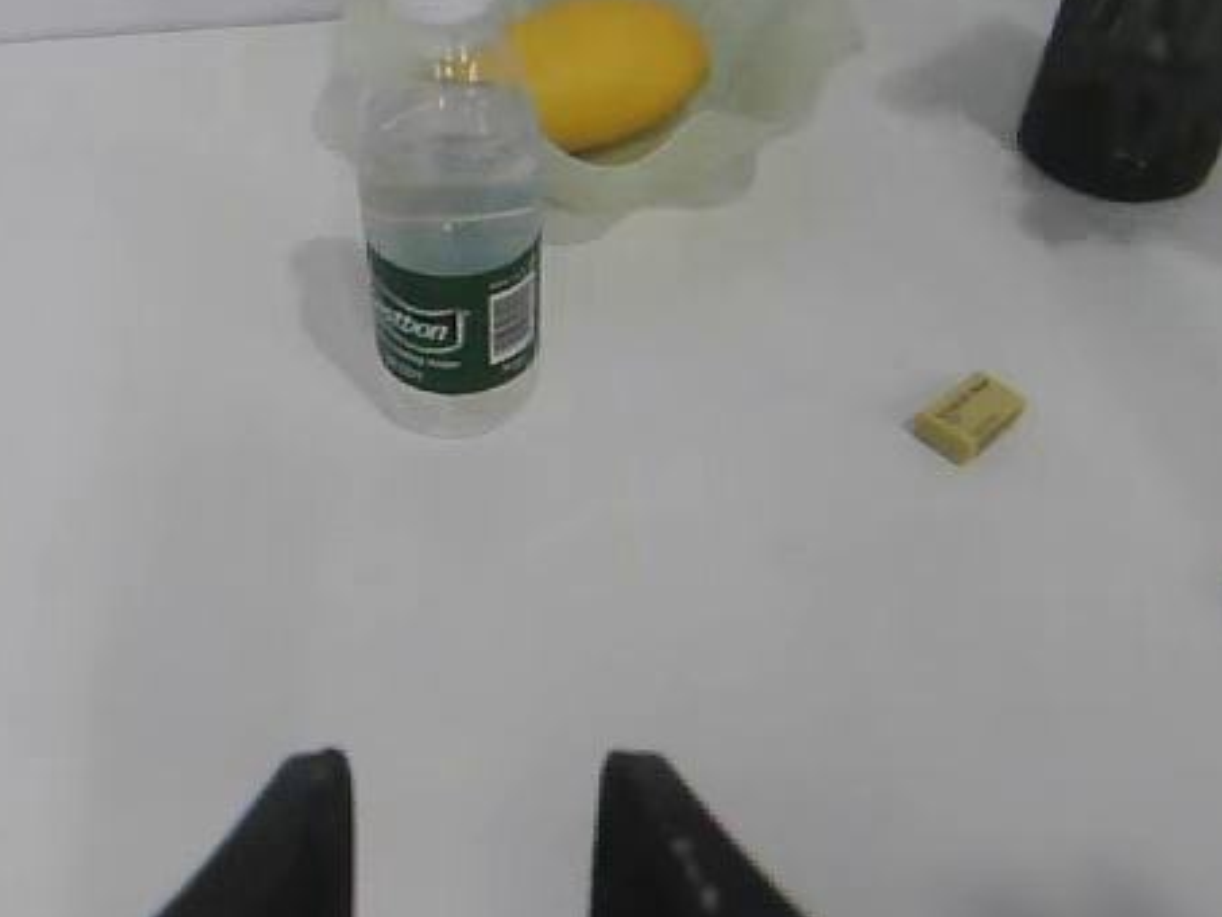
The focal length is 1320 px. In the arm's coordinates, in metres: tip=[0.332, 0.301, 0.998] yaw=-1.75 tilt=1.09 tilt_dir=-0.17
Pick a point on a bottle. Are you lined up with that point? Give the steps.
Bottle: at (457, 217)
Where the gripper would land if it went straight down: below the image
Offset right in the image ≈ -0.003 m
Offset up in the image ≈ 0.272 m
Image right, in the arm's axes = (cos(yaw), sin(yaw)) = (cos(-1.75), sin(-1.75)) = (-0.178, -0.984)
Image up, in the arm's axes = (-sin(yaw), cos(yaw)) = (0.984, -0.178)
Move = offset right × image right + offset up × image up = -0.003 × (-0.178, -0.984) + 0.272 × (0.984, -0.178) = (0.268, -0.045) m
Goal = tip + move = (0.332, 0.301) + (0.268, -0.045) = (0.600, 0.256) m
Distance to move = √(0.268² + (-0.045)²) = 0.272 m
Lined up (within 0.02 m)? 0.272 ≥ 0.02, so no
